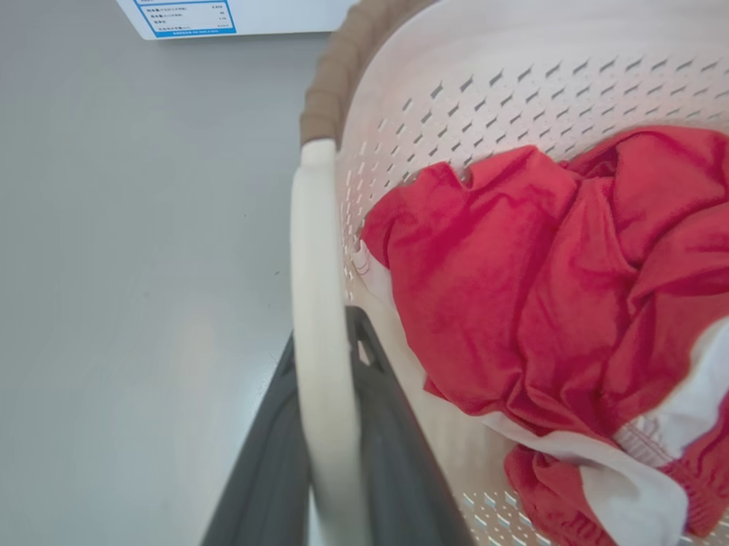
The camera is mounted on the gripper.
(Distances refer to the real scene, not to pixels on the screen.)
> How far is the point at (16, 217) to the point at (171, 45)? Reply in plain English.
I get 14.1 cm.
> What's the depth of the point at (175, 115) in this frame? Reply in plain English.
I'd estimate 21.6 cm.
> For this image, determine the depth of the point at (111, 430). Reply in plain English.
Depth: 20.5 cm.
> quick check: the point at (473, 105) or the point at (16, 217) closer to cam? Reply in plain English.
The point at (473, 105) is the nearer one.
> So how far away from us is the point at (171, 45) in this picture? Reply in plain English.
Looks like 21.7 cm.
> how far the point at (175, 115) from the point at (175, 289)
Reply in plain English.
Around 10.7 cm, point to point.
